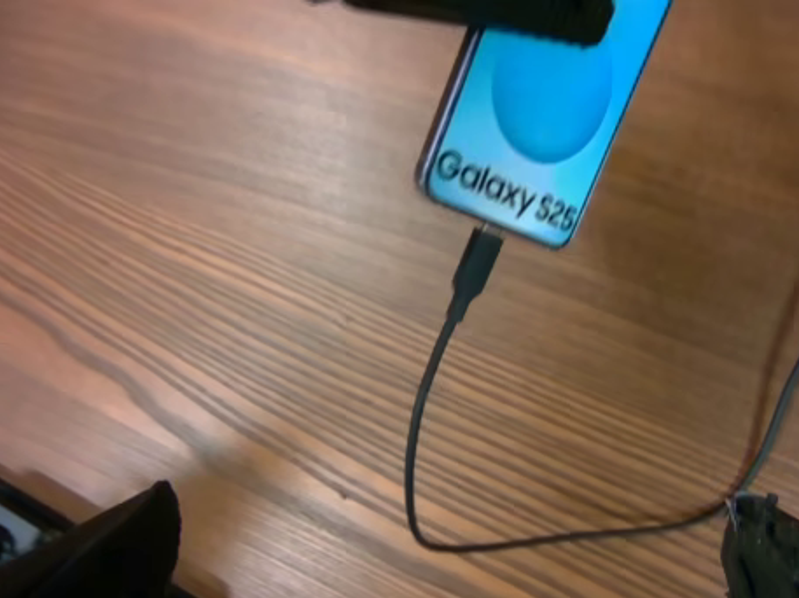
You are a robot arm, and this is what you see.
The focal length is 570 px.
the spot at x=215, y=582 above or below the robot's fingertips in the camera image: Below.
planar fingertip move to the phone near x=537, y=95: 2.6 cm to the right / 5.9 cm up.
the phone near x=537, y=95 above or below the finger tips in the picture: Above.
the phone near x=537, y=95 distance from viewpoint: 18.0 cm.
